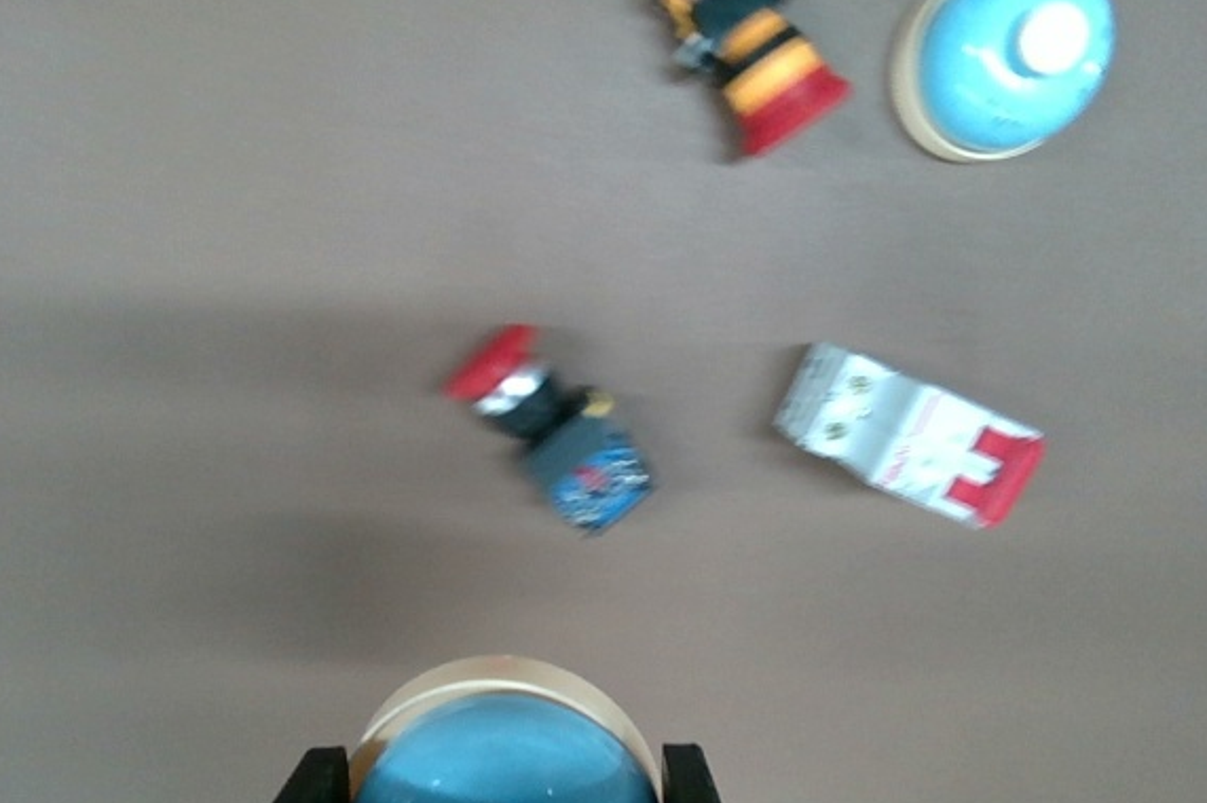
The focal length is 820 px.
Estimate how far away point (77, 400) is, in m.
0.313
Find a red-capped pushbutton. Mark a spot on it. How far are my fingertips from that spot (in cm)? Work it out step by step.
Where the fingertips would meet: pixel (502, 778), depth ≈ 16.4 cm
Red-capped pushbutton: pixel (506, 349), depth ≈ 29.0 cm
Forward = object depth − fingertip depth = 29.0 − 16.4 = 12.6 cm
Right of the fingertips ≈ -0.7 cm
Down from the fingertips ≈ -10.6 cm
Distance = √(forward² + right² + down²) = √(12.6² + (-0.7)² + (-10.6)²) = 16.5 cm
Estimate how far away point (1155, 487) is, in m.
0.337
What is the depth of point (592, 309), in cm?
30.9
